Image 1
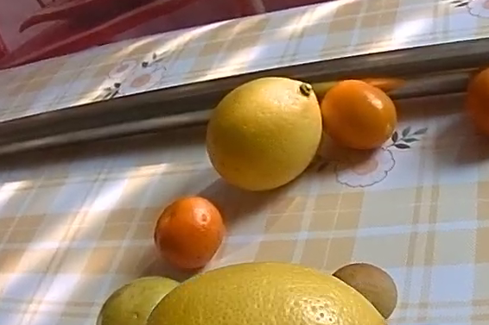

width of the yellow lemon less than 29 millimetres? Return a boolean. False
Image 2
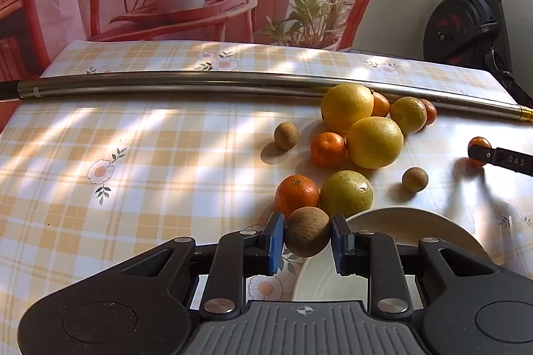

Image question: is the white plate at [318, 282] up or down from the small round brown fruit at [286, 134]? Down
